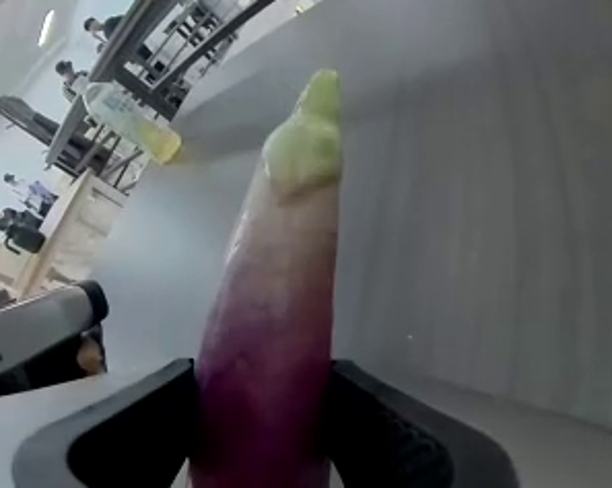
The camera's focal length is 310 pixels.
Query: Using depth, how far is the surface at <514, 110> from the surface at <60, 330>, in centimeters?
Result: 29.1 centimeters
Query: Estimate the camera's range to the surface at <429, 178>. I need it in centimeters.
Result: 19.2 centimeters
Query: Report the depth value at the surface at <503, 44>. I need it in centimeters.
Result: 19.6 centimeters
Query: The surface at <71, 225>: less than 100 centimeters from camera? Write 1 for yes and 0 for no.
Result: 0
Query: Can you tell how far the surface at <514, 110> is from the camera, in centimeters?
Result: 17.2 centimeters
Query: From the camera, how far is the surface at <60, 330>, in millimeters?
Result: 127 millimeters
